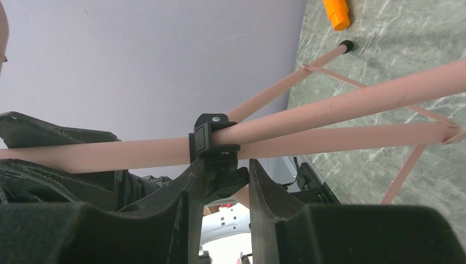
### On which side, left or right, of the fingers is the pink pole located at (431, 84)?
Right

